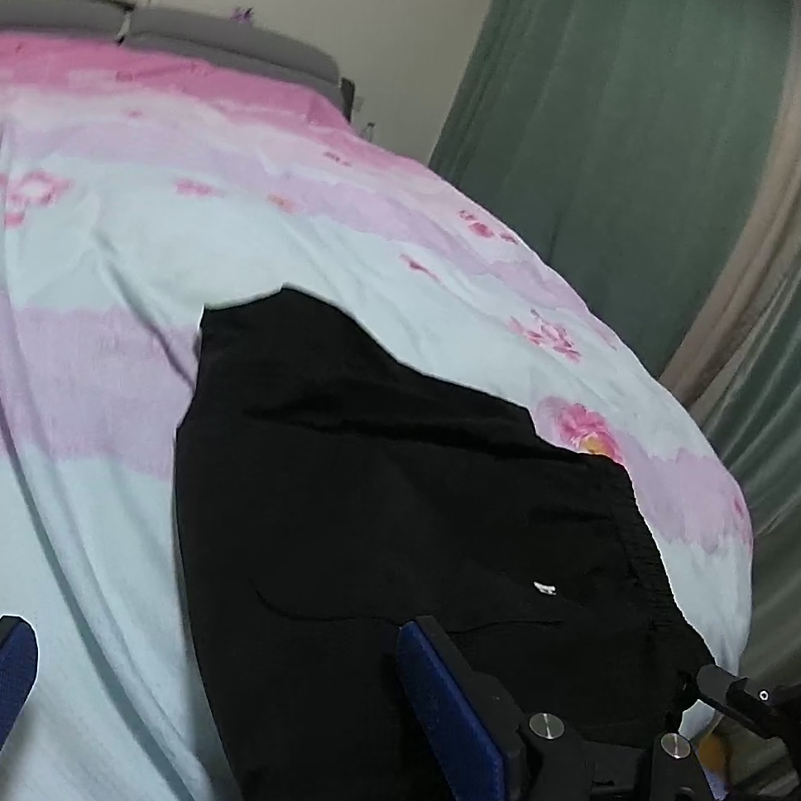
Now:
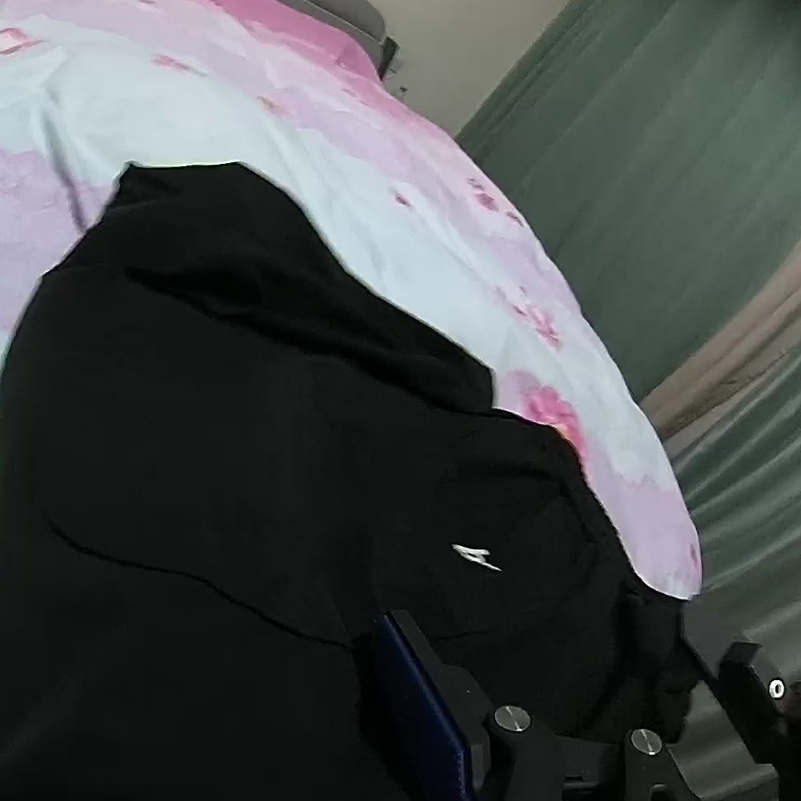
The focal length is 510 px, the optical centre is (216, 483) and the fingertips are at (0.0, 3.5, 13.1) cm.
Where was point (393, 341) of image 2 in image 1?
[456, 412]
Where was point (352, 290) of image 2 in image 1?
[410, 378]
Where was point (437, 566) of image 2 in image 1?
[531, 591]
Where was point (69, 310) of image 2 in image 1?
[212, 457]
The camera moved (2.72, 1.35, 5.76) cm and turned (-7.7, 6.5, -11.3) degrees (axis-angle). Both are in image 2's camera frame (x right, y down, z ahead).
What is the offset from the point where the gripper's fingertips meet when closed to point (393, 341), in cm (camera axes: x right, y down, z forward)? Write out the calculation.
Match in image 1: (456, 412)
Lens distortion: too large to triangulate
Depth ≈ 21.3 cm
Right of the camera ≈ 8.0 cm
Down from the camera ≈ -6.4 cm
From the fingertips = (right, down, depth) - fingertips = (8.0, -6.4, 21.3) - (0.0, 3.5, 13.1) = (8.0, -9.9, 8.2) cm
Would closing now pinch that exact spot? no
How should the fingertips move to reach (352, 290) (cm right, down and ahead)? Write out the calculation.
Match in image 1: (410, 378)
Lens distortion: too large to triangulate
Depth ≈ 21.8 cm
Right of the camera ≈ 6.3 cm
Down from the camera ≈ -9.0 cm
From the fingertips = (right, down, depth) - fingertips = (6.3, -9.0, 21.8) - (0.0, 3.5, 13.1) = (6.3, -12.5, 8.7) cm
Would closing now pinch that exact spot? no
